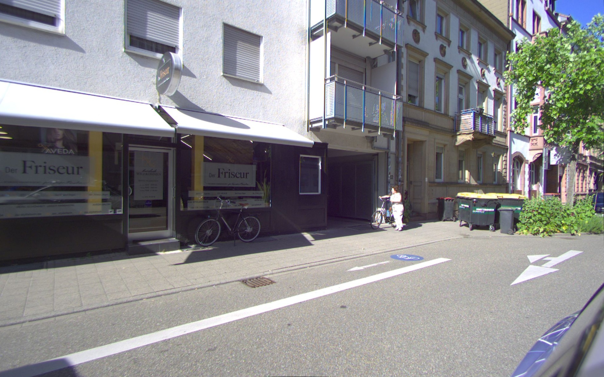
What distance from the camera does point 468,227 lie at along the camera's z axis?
1185 cm

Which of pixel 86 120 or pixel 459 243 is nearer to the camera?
pixel 86 120

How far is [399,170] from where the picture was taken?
41.8 feet

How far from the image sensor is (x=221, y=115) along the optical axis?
7.78 meters

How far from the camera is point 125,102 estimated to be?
20.8 feet

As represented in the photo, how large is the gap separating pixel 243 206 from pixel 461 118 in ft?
41.4

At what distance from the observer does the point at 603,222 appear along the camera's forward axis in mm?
11134

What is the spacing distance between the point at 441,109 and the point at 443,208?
15.8ft

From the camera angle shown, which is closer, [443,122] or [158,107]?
[158,107]

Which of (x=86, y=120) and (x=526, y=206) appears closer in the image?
(x=86, y=120)

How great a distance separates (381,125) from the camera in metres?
9.96

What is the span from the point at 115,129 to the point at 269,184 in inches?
188

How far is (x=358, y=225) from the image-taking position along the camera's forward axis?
442 inches

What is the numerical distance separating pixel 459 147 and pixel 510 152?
6932mm

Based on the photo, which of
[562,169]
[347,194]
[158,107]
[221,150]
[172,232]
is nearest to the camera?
[158,107]

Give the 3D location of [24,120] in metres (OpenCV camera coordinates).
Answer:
(-3.78, -0.85, 4.31)

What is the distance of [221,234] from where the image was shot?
786 cm

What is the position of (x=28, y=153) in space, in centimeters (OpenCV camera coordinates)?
(-497, -56, 575)

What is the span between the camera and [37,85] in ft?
18.5

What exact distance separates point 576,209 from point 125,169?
14.3 metres

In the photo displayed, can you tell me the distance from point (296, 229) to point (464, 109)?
12.9 metres

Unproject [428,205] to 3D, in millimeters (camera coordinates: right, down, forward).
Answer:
(5879, 910, 14092)

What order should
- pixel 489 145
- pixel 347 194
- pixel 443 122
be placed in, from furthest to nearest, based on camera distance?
pixel 489 145 → pixel 443 122 → pixel 347 194
